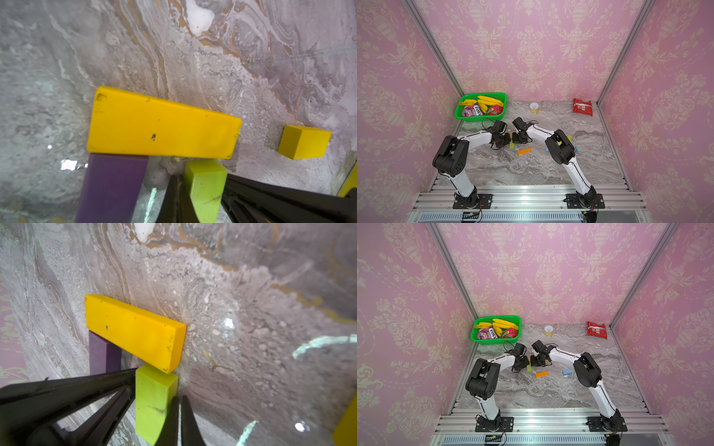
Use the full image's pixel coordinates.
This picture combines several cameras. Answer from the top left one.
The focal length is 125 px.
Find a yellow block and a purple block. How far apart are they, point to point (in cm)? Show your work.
Yellow block: pixel (164, 123), depth ~ 6.8 cm
Purple block: pixel (112, 185), depth ~ 6.5 cm
Difference in the image plane ~ 4.0 cm
Depth difference = 6.8 - 6.5 = 0.3 cm
Distance = sqrt(difference in the image plane**2 + depth difference**2) = sqrt(4.0**2 + 0.3**2) = 4.0 cm
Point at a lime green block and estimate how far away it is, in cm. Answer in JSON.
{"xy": [206, 185], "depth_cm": 8.9}
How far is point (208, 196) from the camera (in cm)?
9.2
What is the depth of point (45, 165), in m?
0.066
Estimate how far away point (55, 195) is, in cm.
7.1
